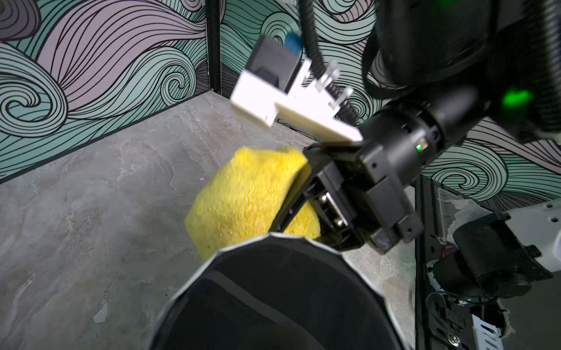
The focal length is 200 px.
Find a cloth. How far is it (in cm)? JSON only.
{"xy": [248, 202], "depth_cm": 12.7}
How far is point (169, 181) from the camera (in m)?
0.41
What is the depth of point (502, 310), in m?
0.35
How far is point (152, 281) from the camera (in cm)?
29.0
